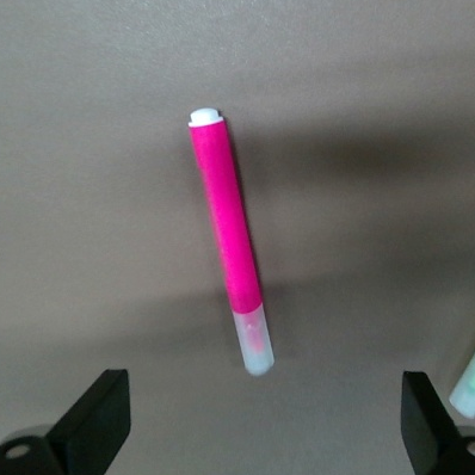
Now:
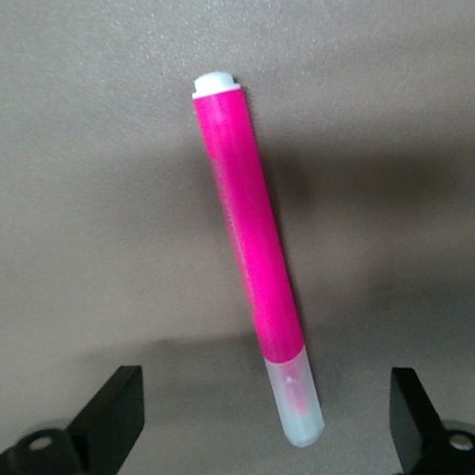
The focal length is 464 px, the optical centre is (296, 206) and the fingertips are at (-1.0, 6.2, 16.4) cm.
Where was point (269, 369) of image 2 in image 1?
[235, 317]
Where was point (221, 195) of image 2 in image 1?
[206, 193]
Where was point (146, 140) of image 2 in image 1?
[141, 132]
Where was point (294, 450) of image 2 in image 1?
[251, 378]
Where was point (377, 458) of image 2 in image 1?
[313, 389]
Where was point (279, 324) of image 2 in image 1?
[243, 285]
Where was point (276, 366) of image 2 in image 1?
[240, 316]
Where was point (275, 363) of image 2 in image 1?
[239, 313]
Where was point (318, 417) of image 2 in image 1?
[269, 355]
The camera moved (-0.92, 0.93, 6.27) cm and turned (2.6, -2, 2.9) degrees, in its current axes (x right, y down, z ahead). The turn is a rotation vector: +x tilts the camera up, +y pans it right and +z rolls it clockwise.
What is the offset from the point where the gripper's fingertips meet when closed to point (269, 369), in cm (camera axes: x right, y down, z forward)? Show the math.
Match in image 1: (235, 317)
Lens distortion: small
Corrected for the turn = (235, 317) rotated by (-2.6, 2, -2.9) degrees = (257, 342)
Parallax in y = 342 - 369 = -27 px
Pixels from centre = 342 - 206 = 136 px
Depth = (focal length · move down - pixels from centre · move ahead) / parallax = (464 · 0.93 - 136 · 6.27) / (-27) = (431.52 - 852.72) / (-27) = -421.2 / (-27) = 15.6 cm
Right of the camera = (x - centre x) · depth / focal length = (269 - 296) · 15.6 / 464 = -0.9 cm
Down from the camera = (y - centre y) · depth / focal length = (369 - 206) · 15.6 / 464 = 5.5 cm
Offset = (right, down, depth) - fingertips = (-0.9, 5.5, 15.6) - (-1.0, 6.2, 16.4) = (0.1, -0.7, -0.8) cm
Between the fingers? yes
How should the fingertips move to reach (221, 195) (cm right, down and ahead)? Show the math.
Match in image 1: (206, 193)
Lens distortion: small
Corrected for the turn = (206, 193) rotated by (-2.6, 2, -2.9) degrees = (223, 218)
Parallax in y = 218 - 195 = 23 px
Pixels from centre = 218 - 206 = 12 px
Depth = (focal length · move down - pixels from centre · move ahead) / parallax = (464 · 0.93 - 12 · 6.27) / 23 = (431.52 - 75.24) / 23 = 356.28 / 23 = 15.5 cm
Right of the camera = (x - centre x) · depth / focal length = (221 - 296) · 15.5 / 464 = -2.5 cm
Down from the camera = (y - centre y) · depth / focal length = (195 - 206) · 15.5 / 464 = -0.4 cm
Offset = (right, down, depth) - fingertips = (-2.5, -0.4, 15.5) - (-1.0, 6.2, 16.4) = (-1.5, -6.6, -0.9) cm
Between the fingers? no
